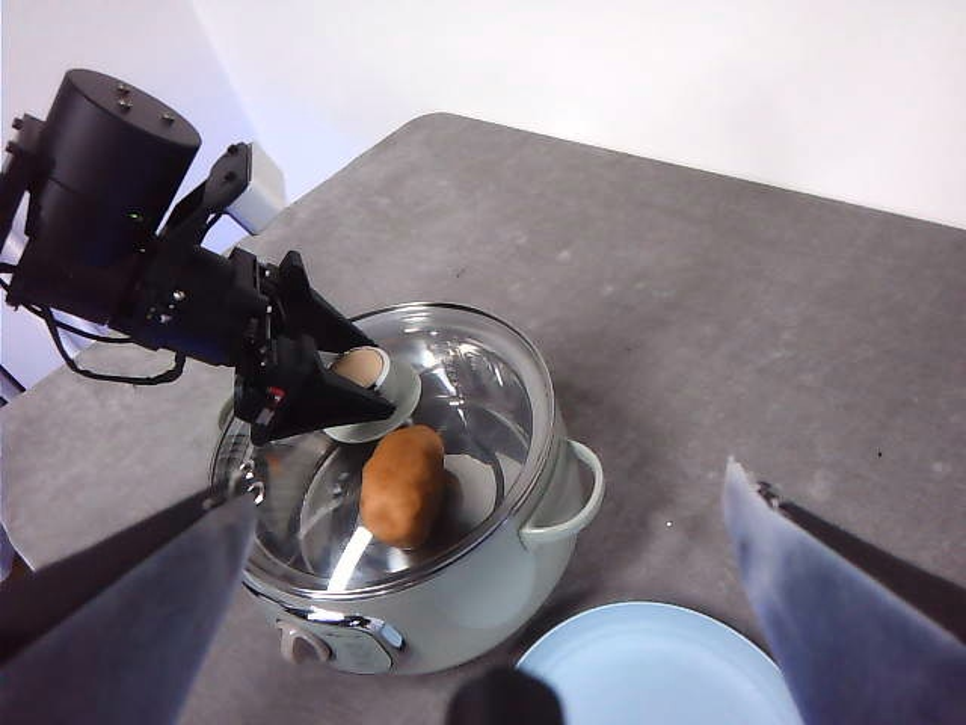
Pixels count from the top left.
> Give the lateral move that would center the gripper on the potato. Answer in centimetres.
6.2 cm to the left
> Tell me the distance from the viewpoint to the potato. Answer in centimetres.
46.7 cm
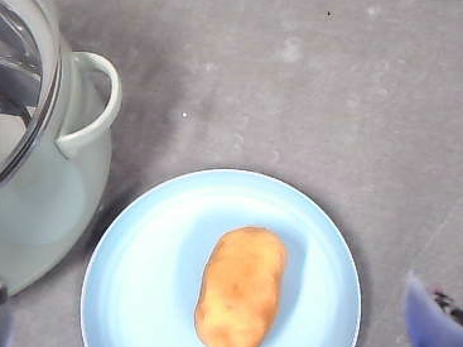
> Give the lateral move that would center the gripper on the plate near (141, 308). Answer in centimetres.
5.3 cm to the left
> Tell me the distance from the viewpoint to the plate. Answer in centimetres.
42.7 cm
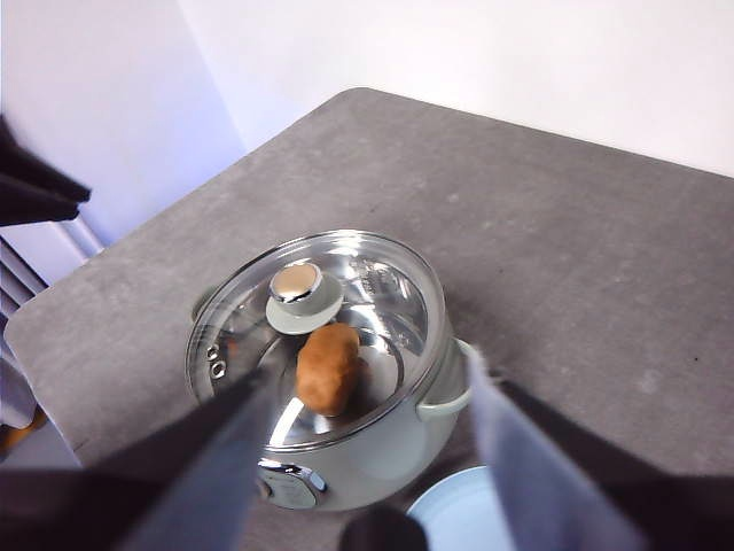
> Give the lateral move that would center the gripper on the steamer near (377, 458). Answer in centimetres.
0.2 cm to the right
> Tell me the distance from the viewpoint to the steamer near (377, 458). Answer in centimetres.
41.4 cm
